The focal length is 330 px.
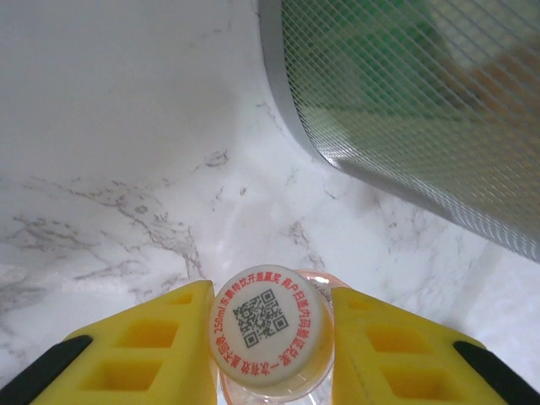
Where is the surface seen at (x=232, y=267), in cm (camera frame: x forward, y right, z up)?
(20.4, -2.3, -4.1)

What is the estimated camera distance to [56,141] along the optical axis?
0.121 m

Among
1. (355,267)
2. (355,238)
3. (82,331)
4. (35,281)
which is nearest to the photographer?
(82,331)

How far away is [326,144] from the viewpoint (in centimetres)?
17.2

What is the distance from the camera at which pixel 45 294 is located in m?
0.138

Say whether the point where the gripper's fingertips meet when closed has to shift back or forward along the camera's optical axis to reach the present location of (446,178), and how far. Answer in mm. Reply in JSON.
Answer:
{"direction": "forward", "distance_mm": 25}

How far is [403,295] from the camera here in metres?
0.430

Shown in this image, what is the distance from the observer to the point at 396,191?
6.49 inches

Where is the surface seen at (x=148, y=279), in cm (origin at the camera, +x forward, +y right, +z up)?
(16.8, -6.2, -4.0)

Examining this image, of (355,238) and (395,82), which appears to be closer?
(395,82)

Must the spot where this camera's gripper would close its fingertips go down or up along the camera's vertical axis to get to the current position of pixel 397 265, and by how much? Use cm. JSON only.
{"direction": "down", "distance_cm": 4.4}

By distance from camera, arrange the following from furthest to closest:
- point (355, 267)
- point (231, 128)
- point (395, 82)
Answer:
point (355, 267) > point (231, 128) > point (395, 82)

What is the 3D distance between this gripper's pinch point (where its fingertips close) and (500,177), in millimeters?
80

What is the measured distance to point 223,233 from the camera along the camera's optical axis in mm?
189

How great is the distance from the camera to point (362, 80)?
4.82 inches

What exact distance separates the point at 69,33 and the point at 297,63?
0.089 meters

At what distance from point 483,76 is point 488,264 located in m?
0.723

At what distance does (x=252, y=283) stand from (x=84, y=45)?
103 millimetres

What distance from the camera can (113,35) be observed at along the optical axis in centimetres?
12.0

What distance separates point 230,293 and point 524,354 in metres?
0.743

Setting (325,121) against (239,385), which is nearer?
(239,385)

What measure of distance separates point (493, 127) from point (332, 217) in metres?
0.166

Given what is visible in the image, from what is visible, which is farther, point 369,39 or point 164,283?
point 164,283

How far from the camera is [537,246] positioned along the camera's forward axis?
0.116 m

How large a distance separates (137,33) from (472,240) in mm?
601

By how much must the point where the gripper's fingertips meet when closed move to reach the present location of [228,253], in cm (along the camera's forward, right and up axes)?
(10.2, -2.5, -0.2)

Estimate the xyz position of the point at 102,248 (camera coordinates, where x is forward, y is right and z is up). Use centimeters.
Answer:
(14.6, -7.4, -2.1)
